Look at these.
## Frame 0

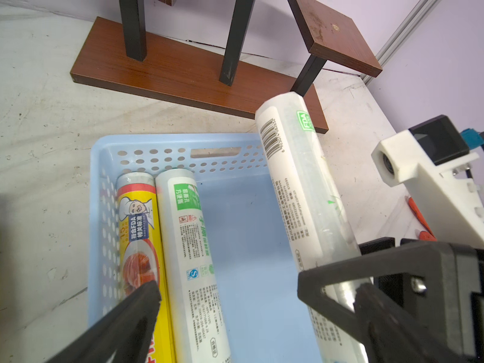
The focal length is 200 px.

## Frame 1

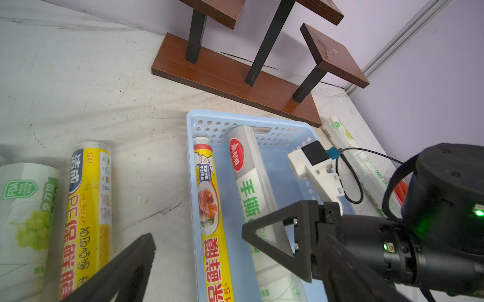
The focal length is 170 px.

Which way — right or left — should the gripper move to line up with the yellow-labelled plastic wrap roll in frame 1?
Left.
